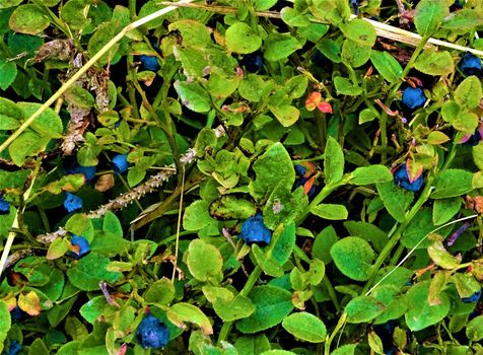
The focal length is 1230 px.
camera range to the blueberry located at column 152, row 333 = 29cm
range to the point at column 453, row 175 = 32cm
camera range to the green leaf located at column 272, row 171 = 29cm
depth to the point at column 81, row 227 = 31cm
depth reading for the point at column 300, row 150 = 34cm
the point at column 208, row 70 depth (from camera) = 30cm
